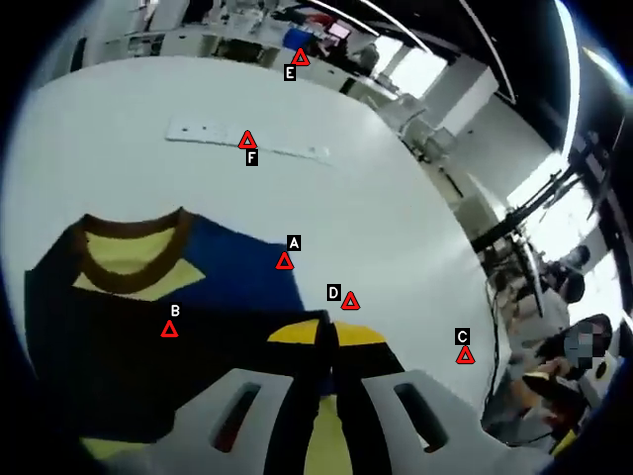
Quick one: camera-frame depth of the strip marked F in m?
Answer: 0.303 meters
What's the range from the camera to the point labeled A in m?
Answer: 0.212 meters
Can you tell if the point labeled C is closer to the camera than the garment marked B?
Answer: no
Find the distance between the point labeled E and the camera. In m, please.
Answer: 1.503 meters
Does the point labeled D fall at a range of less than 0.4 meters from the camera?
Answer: yes
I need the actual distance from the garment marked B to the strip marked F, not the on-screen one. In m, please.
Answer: 0.292 meters
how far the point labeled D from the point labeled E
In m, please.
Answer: 2.213 meters
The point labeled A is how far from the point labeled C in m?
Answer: 0.348 meters
